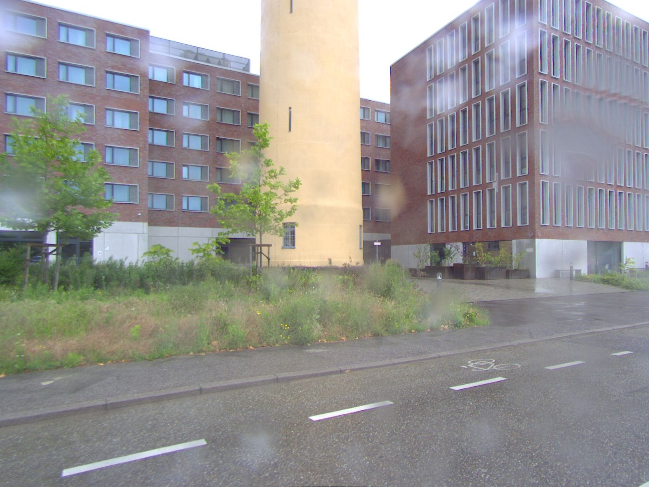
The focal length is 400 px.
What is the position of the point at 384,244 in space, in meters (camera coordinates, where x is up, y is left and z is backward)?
(-0.04, -6.53, -43.10)

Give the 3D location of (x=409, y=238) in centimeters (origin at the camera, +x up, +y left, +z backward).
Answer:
(51, -836, -3876)

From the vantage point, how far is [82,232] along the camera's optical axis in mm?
12860

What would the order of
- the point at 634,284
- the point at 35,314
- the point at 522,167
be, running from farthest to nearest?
the point at 522,167 → the point at 634,284 → the point at 35,314

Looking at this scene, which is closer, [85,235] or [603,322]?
[603,322]

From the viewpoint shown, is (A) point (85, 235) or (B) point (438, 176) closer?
(A) point (85, 235)

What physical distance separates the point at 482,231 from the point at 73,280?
27111mm

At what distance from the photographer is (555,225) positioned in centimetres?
2787

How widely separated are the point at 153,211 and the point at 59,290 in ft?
95.9

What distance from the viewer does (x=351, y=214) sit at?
31453 mm

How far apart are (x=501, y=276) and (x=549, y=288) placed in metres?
4.83

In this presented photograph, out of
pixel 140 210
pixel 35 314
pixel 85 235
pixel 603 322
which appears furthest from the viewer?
pixel 140 210

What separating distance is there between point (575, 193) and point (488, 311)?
24.2 metres

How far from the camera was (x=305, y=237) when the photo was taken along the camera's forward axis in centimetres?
2969

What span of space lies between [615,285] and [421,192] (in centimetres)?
1836

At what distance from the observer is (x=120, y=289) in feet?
43.3

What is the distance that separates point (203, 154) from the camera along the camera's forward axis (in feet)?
134

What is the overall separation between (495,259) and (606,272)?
761 cm

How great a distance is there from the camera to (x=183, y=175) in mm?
40181

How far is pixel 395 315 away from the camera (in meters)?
8.86

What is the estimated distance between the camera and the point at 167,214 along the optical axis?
1544 inches

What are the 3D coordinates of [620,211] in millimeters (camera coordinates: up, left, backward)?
(2523, -24095, -31833)

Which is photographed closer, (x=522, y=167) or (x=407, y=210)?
(x=522, y=167)
